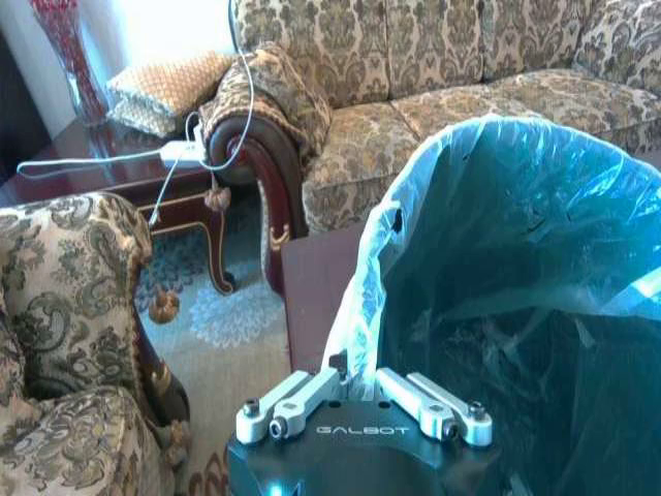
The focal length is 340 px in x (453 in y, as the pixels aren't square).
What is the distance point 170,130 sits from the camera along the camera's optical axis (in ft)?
4.575

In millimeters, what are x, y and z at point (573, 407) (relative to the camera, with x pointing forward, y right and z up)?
(248, 179, -87)

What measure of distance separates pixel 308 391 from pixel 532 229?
0.664 feet

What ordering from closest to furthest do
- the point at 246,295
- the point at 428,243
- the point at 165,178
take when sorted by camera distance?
the point at 428,243 < the point at 165,178 < the point at 246,295

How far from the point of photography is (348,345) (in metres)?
0.180

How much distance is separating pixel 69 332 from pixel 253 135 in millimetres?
689

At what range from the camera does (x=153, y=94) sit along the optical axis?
1382mm

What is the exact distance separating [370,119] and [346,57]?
0.300m

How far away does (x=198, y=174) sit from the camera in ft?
4.095

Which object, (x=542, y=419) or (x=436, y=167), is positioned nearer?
(x=436, y=167)

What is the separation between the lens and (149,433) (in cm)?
81.2

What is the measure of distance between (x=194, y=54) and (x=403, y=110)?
1006mm

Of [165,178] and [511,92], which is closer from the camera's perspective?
[165,178]

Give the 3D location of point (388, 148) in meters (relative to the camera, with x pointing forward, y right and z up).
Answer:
(1.334, 0.216, 0.309)

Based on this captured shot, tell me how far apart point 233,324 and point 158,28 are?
1.263 m

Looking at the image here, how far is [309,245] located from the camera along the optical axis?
0.901 m

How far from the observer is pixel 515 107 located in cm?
150.5

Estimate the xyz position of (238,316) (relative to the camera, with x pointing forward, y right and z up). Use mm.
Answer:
(1440, -416, -209)

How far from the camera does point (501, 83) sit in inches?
68.63

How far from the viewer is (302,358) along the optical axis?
652mm

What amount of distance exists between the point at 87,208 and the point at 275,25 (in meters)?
1.097

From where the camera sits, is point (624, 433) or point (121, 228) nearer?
point (624, 433)

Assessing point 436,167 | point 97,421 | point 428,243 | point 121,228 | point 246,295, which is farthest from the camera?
point 246,295
